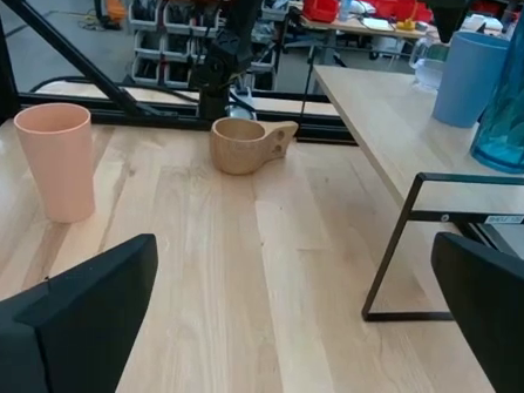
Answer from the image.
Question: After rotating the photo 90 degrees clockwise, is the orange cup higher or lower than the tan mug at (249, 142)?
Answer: Higher

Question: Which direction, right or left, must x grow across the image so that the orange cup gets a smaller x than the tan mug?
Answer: Right

